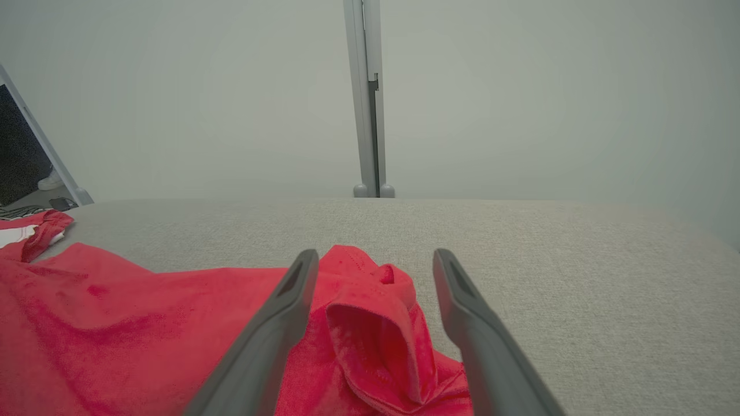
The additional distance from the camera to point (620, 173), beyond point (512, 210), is 0.263 metres.
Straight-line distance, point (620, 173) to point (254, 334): 0.868 metres.
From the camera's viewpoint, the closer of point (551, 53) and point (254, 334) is point (254, 334).
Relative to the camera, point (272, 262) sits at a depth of 0.308 metres.
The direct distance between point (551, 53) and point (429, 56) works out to 0.238 metres.
